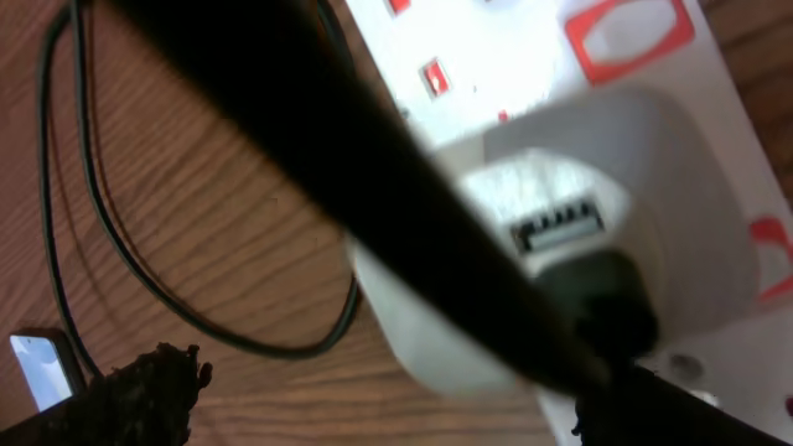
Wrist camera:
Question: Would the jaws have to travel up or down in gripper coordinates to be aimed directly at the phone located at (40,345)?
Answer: Down.

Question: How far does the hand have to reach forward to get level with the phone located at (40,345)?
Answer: 0.150 m.

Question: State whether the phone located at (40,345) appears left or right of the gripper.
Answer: Left.

